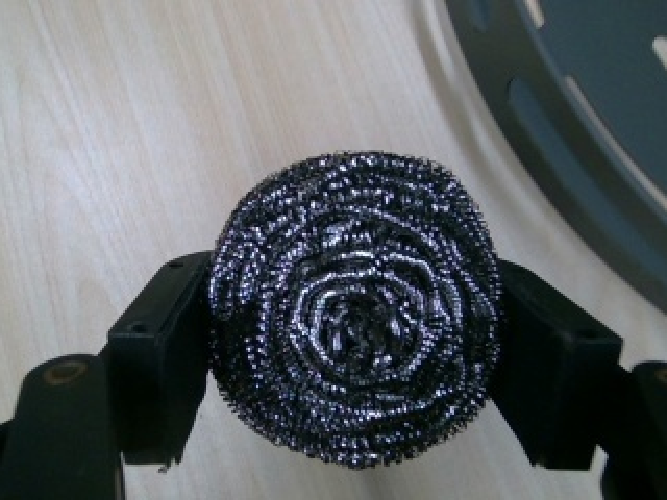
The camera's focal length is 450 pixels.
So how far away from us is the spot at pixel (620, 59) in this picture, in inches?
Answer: 7.2in
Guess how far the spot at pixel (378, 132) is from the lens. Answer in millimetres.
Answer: 174mm
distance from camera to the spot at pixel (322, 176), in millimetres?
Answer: 72mm
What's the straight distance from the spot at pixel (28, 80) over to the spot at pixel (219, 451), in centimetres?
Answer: 15.9cm
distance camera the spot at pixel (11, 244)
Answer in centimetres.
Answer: 16.0cm
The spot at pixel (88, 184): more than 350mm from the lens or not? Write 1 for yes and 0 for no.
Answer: 0
